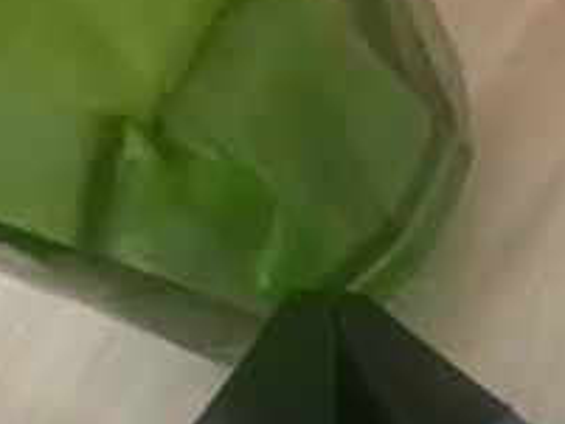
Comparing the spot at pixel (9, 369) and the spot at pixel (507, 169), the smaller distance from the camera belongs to the spot at pixel (507, 169).
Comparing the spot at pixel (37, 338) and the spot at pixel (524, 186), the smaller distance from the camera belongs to the spot at pixel (524, 186).
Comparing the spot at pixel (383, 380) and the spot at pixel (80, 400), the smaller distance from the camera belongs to the spot at pixel (383, 380).
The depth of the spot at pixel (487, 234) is 6 inches.
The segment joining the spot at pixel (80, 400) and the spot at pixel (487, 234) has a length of 3 inches.
